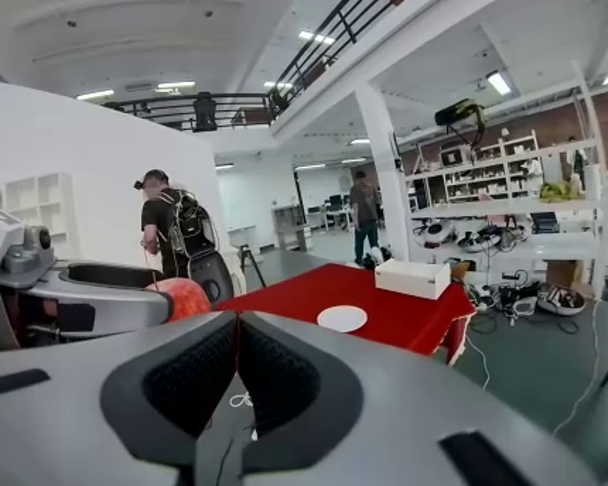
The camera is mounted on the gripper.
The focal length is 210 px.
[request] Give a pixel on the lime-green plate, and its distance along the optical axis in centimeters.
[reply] I can't tell, because I don't see any lime-green plate.
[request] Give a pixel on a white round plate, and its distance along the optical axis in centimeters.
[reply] (341, 318), 71 centimetres
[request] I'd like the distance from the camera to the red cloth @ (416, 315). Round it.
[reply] From the lens, the red cloth @ (416, 315) is about 65 centimetres away.
